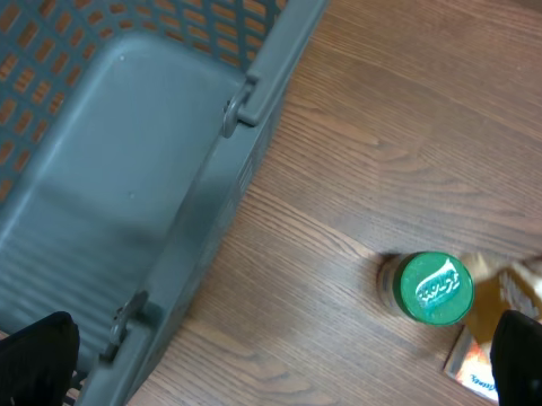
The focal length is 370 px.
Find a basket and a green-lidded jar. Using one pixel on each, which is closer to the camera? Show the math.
Basket: at (97, 103), depth ≈ 44.3 cm
Green-lidded jar: at (424, 277), depth ≈ 32.6 cm
Compare the depths: 32.6 < 44.3
Closer: green-lidded jar
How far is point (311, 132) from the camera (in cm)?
44.3
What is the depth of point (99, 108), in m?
0.441
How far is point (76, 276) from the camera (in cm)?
40.5
